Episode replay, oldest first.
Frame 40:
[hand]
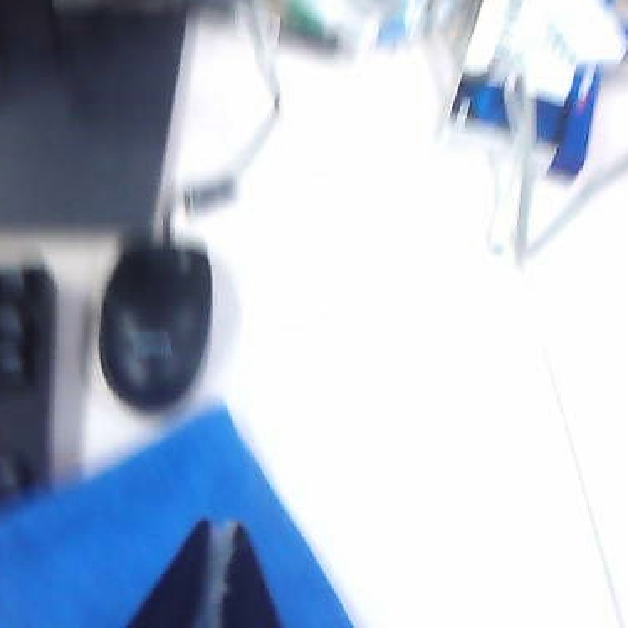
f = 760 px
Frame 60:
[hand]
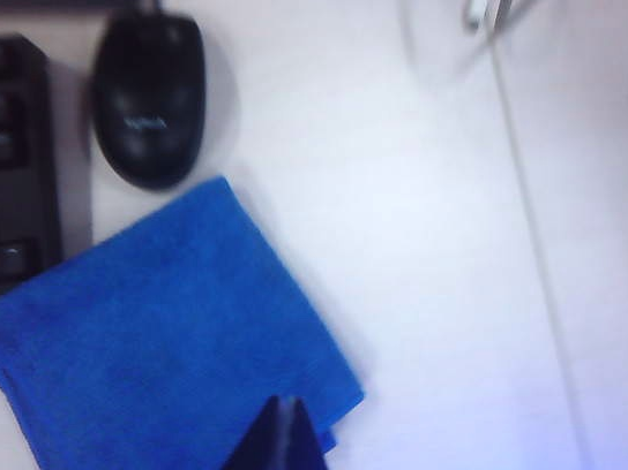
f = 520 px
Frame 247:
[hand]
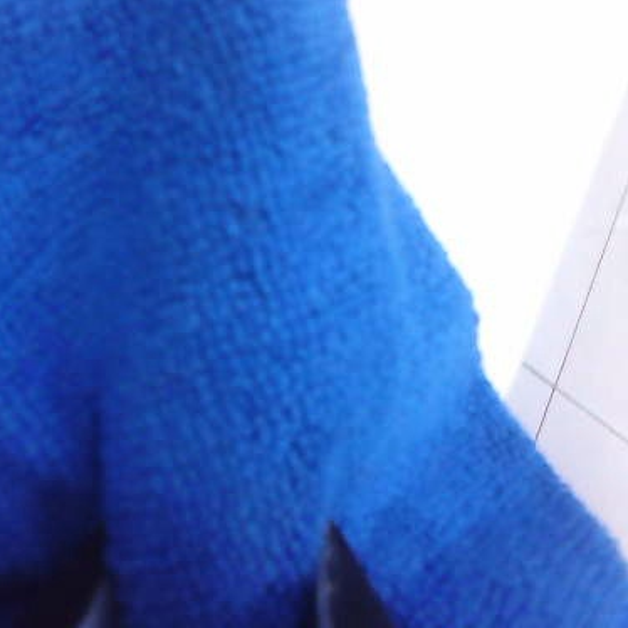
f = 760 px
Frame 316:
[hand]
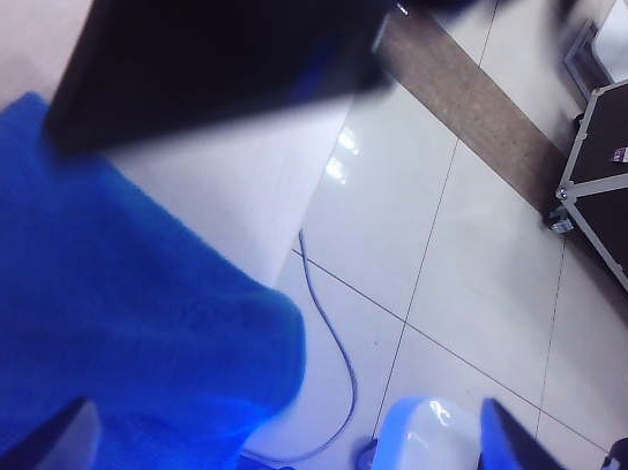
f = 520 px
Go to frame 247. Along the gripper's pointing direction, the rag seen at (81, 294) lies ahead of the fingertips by 9 mm.
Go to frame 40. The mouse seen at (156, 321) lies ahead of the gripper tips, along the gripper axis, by 265 mm.
